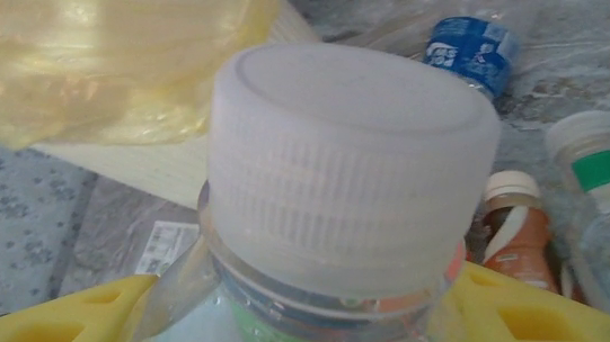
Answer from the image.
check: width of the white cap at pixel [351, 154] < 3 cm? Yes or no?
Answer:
No
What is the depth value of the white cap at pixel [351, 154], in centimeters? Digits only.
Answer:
5.4
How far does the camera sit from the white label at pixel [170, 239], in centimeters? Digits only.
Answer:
45.5
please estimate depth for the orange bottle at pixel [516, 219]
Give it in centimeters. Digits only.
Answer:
25.8
